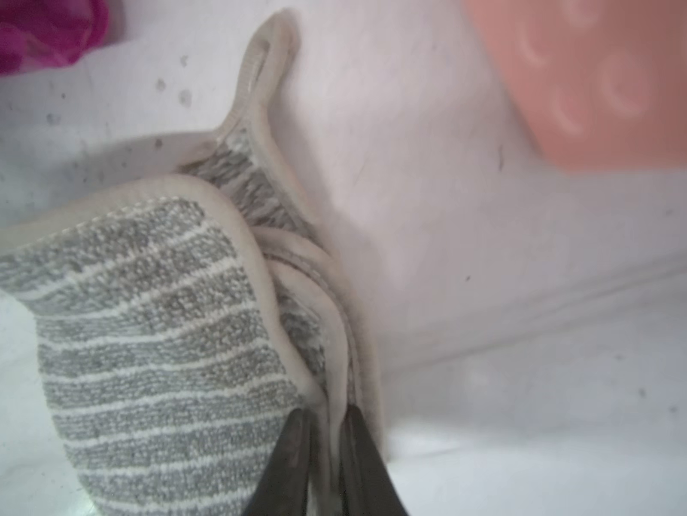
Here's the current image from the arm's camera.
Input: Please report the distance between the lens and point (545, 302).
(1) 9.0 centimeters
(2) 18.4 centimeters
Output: 1
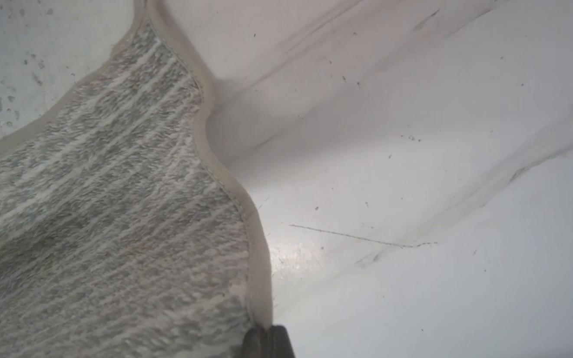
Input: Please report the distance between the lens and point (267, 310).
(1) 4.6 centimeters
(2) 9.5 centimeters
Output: 2
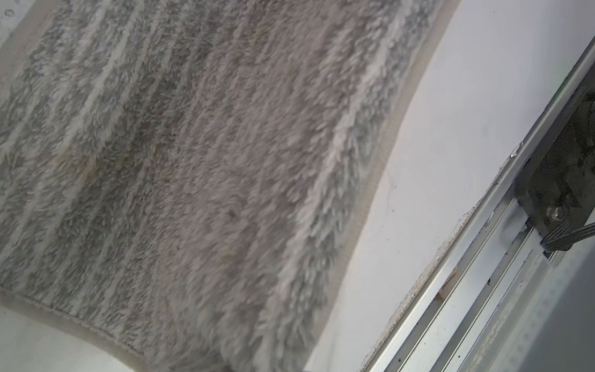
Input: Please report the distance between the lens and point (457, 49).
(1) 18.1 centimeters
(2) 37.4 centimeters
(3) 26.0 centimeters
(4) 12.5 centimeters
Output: 3
